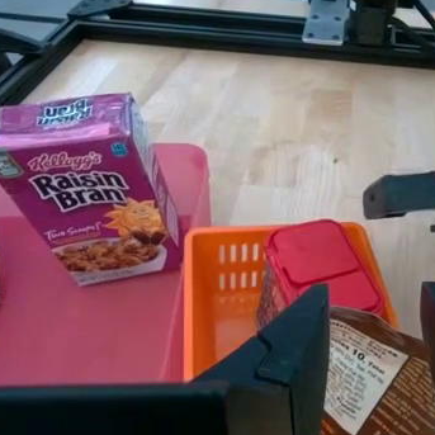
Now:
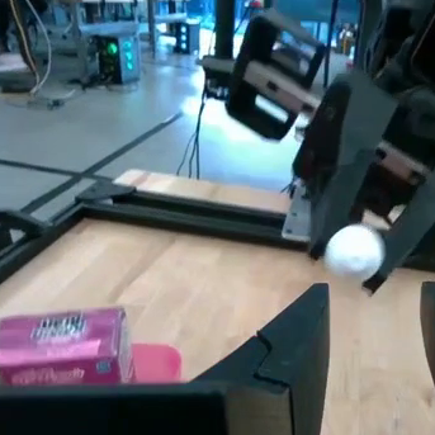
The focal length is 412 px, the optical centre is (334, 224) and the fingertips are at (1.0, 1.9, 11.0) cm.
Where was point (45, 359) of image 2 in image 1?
[53, 141]
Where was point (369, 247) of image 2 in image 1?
out of view
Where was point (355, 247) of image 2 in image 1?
out of view
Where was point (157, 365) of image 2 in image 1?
[184, 163]
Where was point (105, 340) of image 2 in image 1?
[115, 122]
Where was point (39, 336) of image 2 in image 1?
[45, 123]
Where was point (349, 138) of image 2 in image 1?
out of view
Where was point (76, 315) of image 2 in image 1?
[80, 101]
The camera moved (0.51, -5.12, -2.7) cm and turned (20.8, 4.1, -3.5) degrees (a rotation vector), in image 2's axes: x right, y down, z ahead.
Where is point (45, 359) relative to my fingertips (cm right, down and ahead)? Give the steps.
Match in image 1: (53, 141)
Lens distortion: small
Corrected for the turn = (53, 141) rotated by (-20.8, -4.1, 3.5) degrees = (13, 273)
Shift in y = 273 - 359 = -86 px
Pixels from centre = 273 - 224 = 49 px
Depth = (focal length * move down - pixels from centre * move ahead) / shift = (412 * (-5.12) - 49 * (-2.7)) / (-86) = (-2109.44 - (-132.3)) / (-86) = -1977.14 / (-86) = 23.0 cm
Right of the camera ~ -16.4 cm
Down from the camera ~ 7.6 cm
Offset = (right, down, depth) - fingertips = (-16.4, 7.6, 23.0) - (1.0, 1.9, 11.0) = (-17.4, 5.7, 12.0) cm
If I closed now, would that point be between the fingertips? no
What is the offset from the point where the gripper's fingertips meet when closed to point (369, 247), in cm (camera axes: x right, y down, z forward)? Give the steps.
Match in image 1: out of view, so can't triangulate
Depth ~ 12.8 cm
Right of the camera = (x - centre x) * depth / focal length = (369 - 334) * 12.8 / 412 = 1.1 cm
Down from the camera = (y - centre y) * depth / focal length = (247 - 224) * 12.8 / 412 = 0.7 cm
Offset = (right, down, depth) - fingertips = (1.1, 0.7, 12.8) - (1.0, 1.9, 11.0) = (0.1, -1.2, 1.8) cm
If I closed now, would that point be between the fingertips? no
